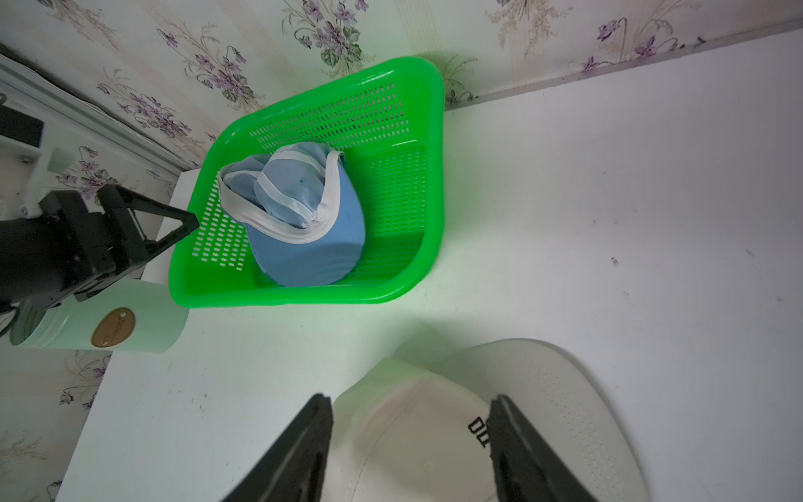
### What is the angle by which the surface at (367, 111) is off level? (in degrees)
~78 deg

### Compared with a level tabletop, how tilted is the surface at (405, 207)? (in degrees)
~2 deg

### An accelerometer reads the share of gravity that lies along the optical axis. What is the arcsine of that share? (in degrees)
~59 deg

